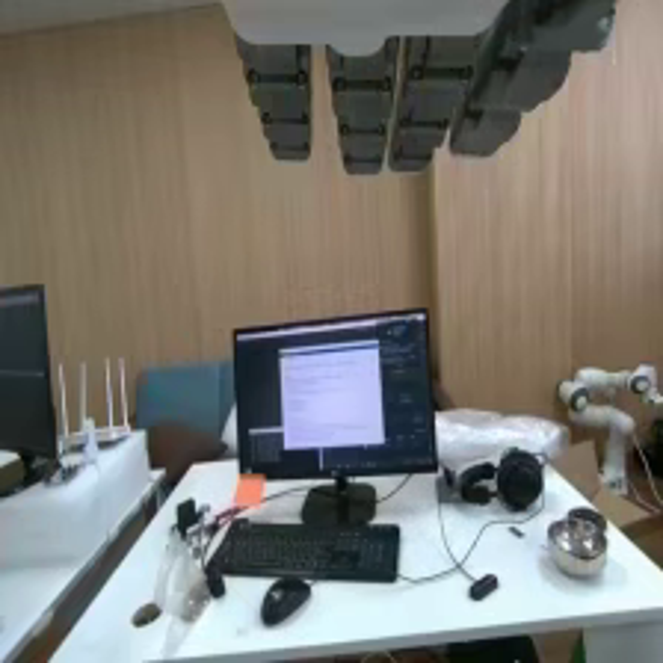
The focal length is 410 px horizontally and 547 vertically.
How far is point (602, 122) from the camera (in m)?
2.679
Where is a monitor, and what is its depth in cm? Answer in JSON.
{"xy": [335, 401], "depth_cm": 110.5}
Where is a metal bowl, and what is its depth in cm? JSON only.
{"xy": [578, 546], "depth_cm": 82.9}
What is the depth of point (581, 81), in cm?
266.2
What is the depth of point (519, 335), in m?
2.595
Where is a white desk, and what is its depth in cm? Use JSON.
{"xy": [442, 599], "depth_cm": 80.3}
